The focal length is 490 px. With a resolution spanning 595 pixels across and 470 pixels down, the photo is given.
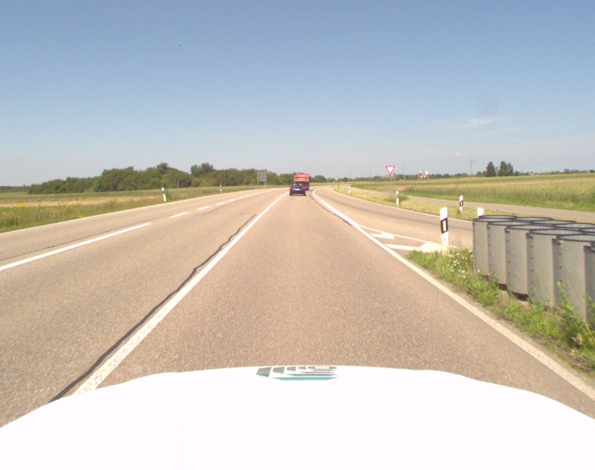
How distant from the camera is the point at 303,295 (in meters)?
6.73

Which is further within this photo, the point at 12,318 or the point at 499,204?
the point at 499,204

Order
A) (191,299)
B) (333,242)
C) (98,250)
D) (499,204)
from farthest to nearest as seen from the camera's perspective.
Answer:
(499,204) > (333,242) > (98,250) > (191,299)

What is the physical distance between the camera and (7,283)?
25.3ft

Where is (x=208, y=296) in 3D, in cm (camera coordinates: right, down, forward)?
(-119, 78, 664)

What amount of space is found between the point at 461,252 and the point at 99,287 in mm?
5759

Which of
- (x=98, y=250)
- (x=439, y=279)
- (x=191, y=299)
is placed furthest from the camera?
(x=98, y=250)

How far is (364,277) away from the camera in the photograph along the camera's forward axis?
7.96 m

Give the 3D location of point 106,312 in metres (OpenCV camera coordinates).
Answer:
(-2.28, 0.90, 5.99)

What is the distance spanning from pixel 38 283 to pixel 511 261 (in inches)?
271

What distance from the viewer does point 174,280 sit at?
7.84 meters

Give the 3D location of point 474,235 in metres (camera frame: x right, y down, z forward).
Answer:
(2.67, -0.02, 7.57)

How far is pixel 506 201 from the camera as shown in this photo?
1198 inches

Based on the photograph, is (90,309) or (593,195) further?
(593,195)

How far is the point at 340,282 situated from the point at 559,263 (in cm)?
313

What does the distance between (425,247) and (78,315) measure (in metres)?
7.87

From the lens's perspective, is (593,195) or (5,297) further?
(593,195)

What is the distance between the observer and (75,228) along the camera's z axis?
16507 millimetres

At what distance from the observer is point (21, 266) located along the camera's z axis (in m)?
9.35

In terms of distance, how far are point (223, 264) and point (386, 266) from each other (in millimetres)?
2962

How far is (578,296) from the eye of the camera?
4.80 m

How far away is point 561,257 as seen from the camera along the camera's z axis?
5.16m

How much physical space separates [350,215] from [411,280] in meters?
14.4
